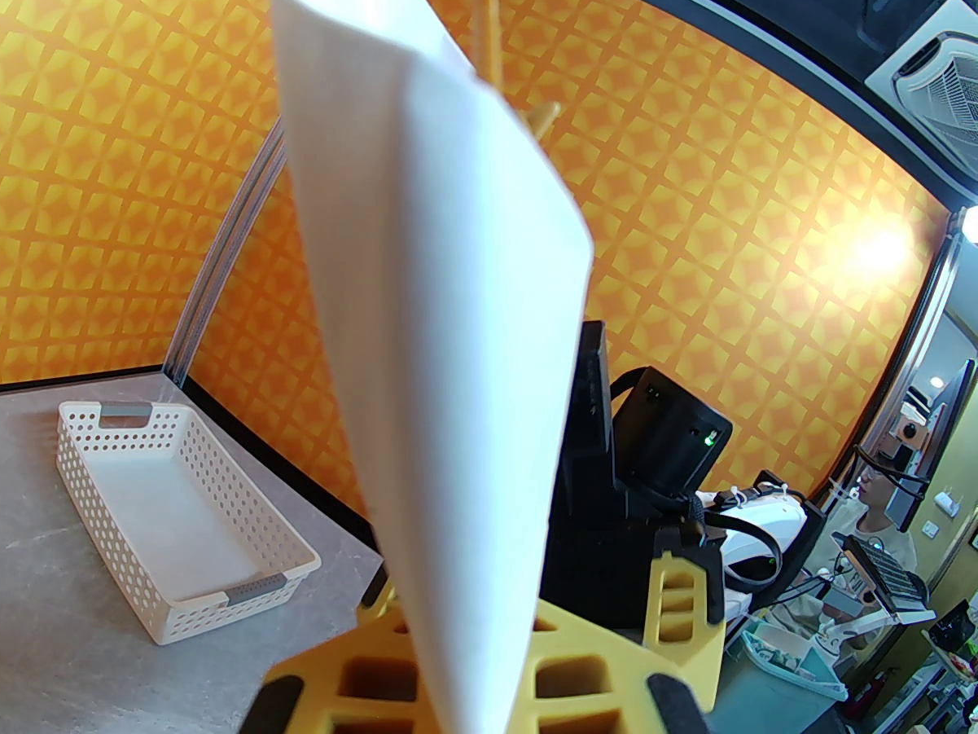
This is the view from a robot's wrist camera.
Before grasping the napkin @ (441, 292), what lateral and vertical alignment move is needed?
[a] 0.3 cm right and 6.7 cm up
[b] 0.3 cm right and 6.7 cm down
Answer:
a
